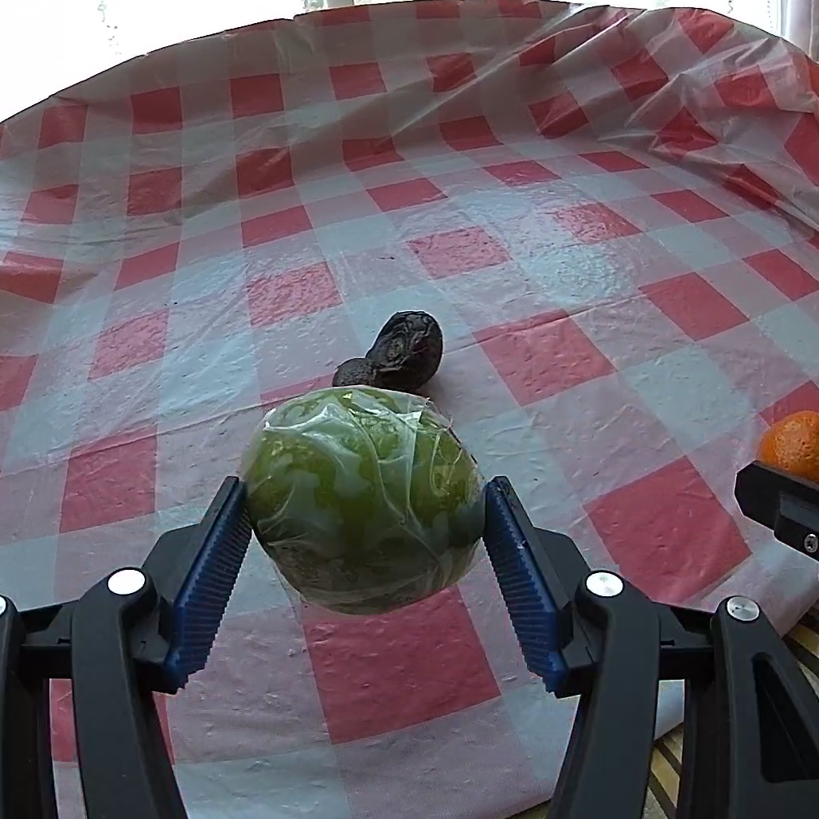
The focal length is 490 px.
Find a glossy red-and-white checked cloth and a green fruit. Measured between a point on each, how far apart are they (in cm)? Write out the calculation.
Glossy red-and-white checked cloth: at (44, 343), depth ≈ 31.6 cm
Green fruit: at (366, 493), depth ≈ 9.6 cm
Offset across the image ≈ 25.0 cm
Depth offset = 31.6 − 9.6 = 22.0 cm
Straight-line distance = √(offset across the image² + depth offset²) = √(25.0² + 22.0²) = 33.3 cm
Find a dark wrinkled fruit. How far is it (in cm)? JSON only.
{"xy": [406, 353], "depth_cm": 21.6}
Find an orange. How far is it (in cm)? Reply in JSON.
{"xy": [786, 447], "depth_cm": 10.7}
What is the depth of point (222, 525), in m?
0.095
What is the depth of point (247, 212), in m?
0.419
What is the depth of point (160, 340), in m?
0.293
